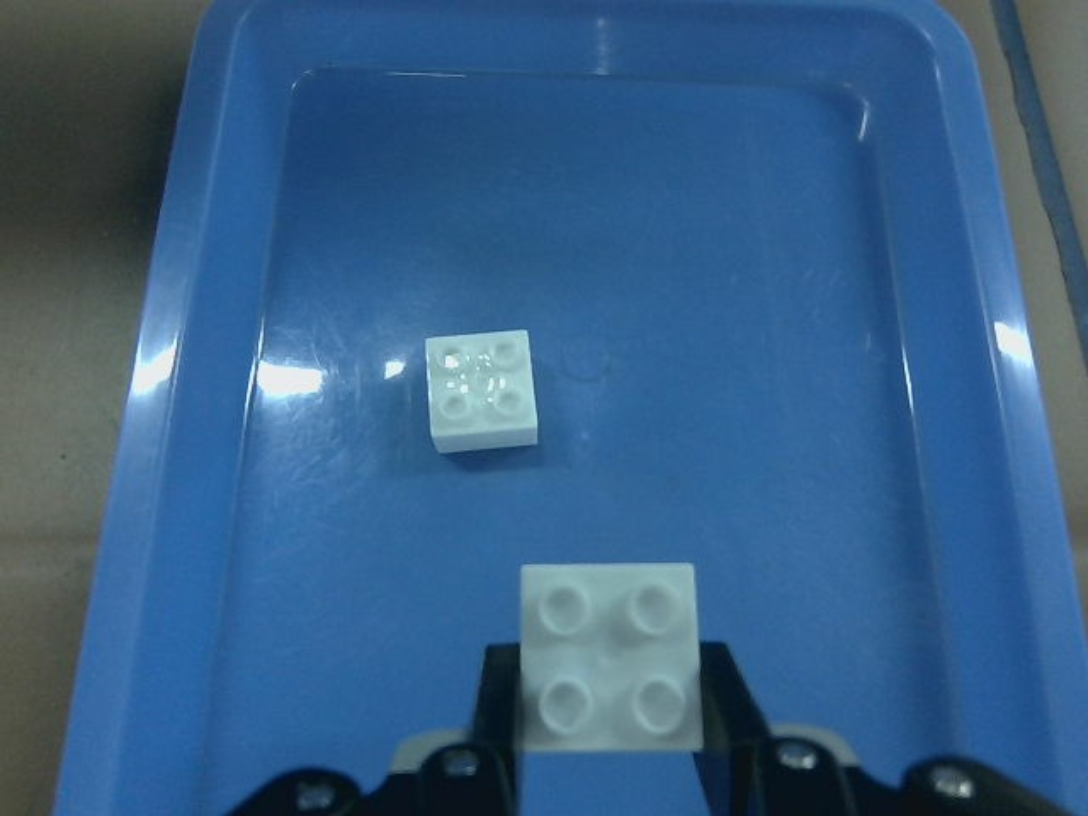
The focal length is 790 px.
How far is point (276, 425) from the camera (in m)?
0.251
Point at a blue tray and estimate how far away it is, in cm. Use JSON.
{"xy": [731, 211], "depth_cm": 28.1}
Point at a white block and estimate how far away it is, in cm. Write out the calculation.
Position in the image: (609, 629)
Endpoints: (611, 565), (611, 750)
Apparent size = 750 - 565 = 185 px
Physical size ≈ 3.1 cm
Distance from the camera = focal length × physical size / apparent size = 790 × 3.1 / 185 = 13.2 cm
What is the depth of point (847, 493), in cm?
24.9
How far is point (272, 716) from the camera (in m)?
0.224
